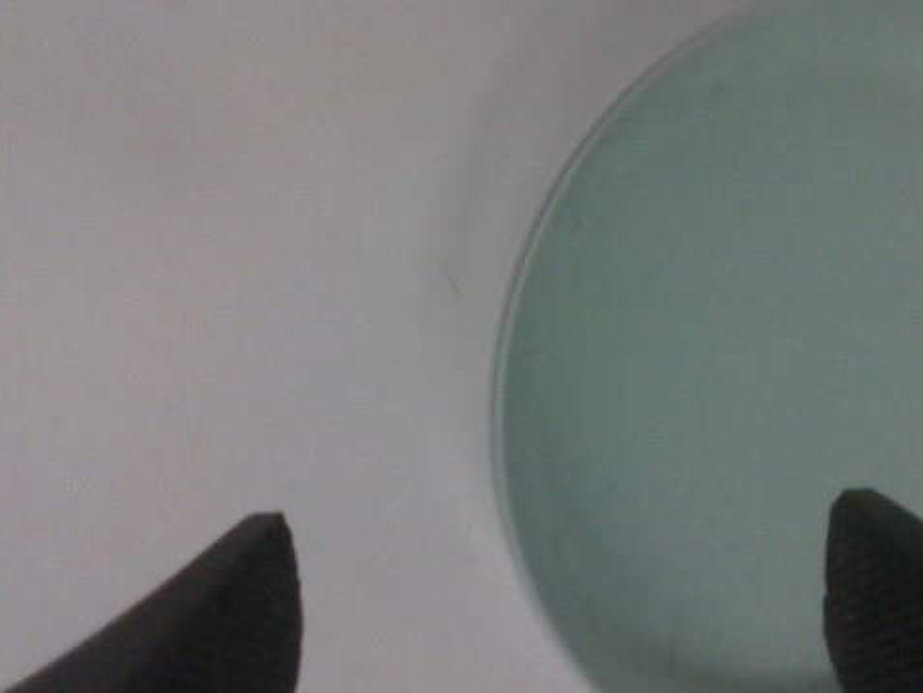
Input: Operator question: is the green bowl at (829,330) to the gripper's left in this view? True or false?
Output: False
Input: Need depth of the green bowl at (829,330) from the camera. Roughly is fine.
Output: 228 mm
